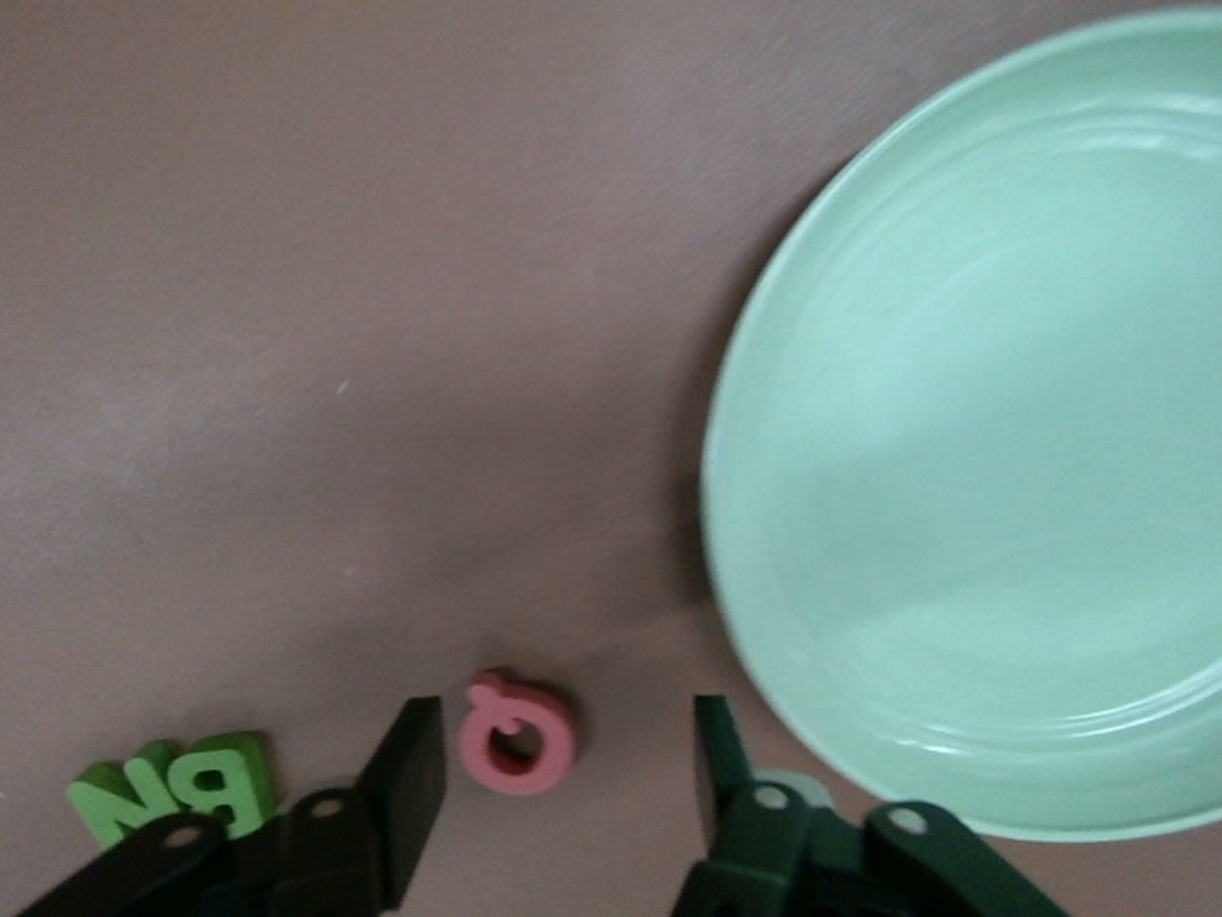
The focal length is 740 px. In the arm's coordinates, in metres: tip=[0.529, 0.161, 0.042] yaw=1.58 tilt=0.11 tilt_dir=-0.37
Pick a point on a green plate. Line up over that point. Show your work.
Green plate: at (965, 444)
Spot straight below the gripper: (582, 634)
Error right in the image ≈ 0.101 m
Error up in the image ≈ 0.055 m
Image right, in the arm's axes = (cos(yaw), sin(yaw)) = (cos(1.58), sin(1.58)) = (-0.009, 1.000)
Image up, in the arm's axes = (-sin(yaw), cos(yaw)) = (-1.000, -0.009)
Move = error right × image right + error up × image up = 0.101 × (-0.009, 1.000) + 0.055 × (-1.000, -0.009) = (-0.056, 0.101) m
New position = tip + move = (0.529, 0.161) + (-0.056, 0.101) = (0.473, 0.262) m
Length of the move = √((-0.056)² + 0.101²) = 0.115 m
Lined up before the move (within 0.02 m)? 0.115 ≥ 0.02, so no
